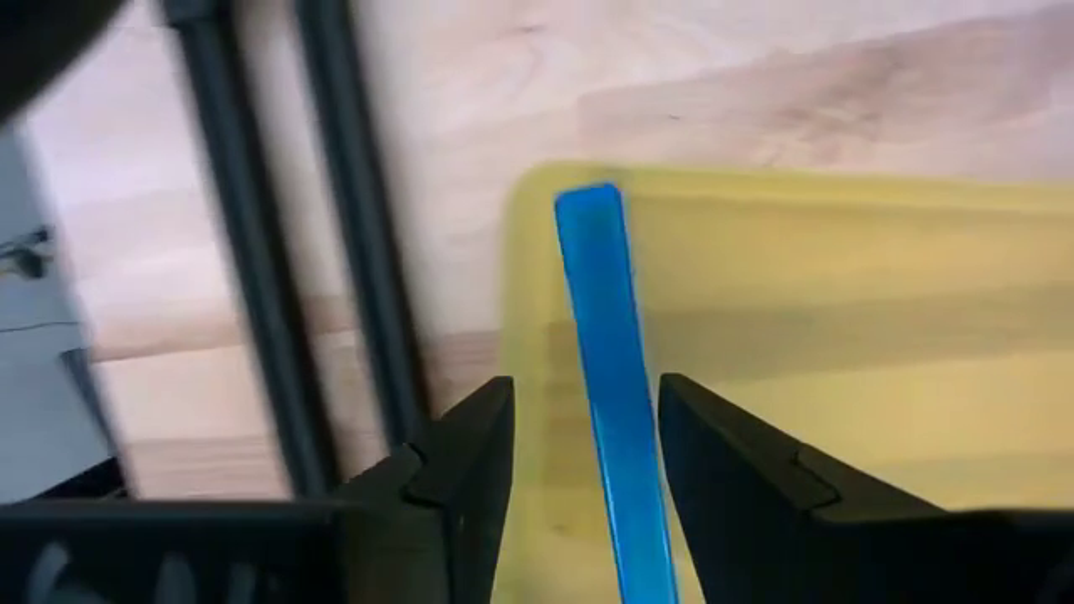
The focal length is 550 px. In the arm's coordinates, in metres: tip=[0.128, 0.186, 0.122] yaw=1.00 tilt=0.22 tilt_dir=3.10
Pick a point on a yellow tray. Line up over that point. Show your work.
Yellow tray: pixel (856, 301)
Where the gripper would land: (599, 302)
Gap right in the image ≈ 0.107 m
Gap up in the image ≈ 0.002 m
Image right, in the arm's axes = (cos(yaw), sin(yaw)) = (cos(1.00), sin(1.00)) = (0.540, 0.841)
Image up, in the arm's axes = (-sin(yaw), cos(yaw)) = (-0.841, 0.540)
Move = gap right · image right + gap up · image up = 0.107 · (0.540, 0.841) + 0.002 · (-0.841, 0.540) = (0.056, 0.091) m
New position = tip + move = (0.128, 0.186) + (0.056, 0.091) = (0.184, 0.277) m
Length of the move = √(0.056² + 0.091²) = 0.107 m
Lined up before the move (within 0.02 m)? 0.107 ≥ 0.02, so no
